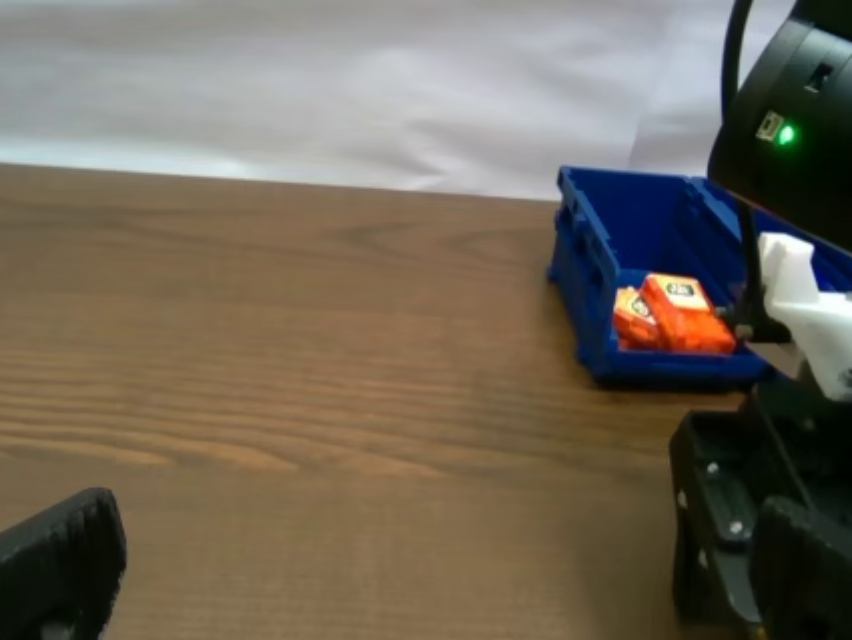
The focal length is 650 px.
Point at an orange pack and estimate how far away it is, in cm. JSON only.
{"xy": [692, 332], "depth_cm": 37.6}
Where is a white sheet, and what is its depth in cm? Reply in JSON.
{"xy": [430, 61], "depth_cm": 53.6}
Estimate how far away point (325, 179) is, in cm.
59.4
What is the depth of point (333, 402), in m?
0.363
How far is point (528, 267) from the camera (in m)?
0.510
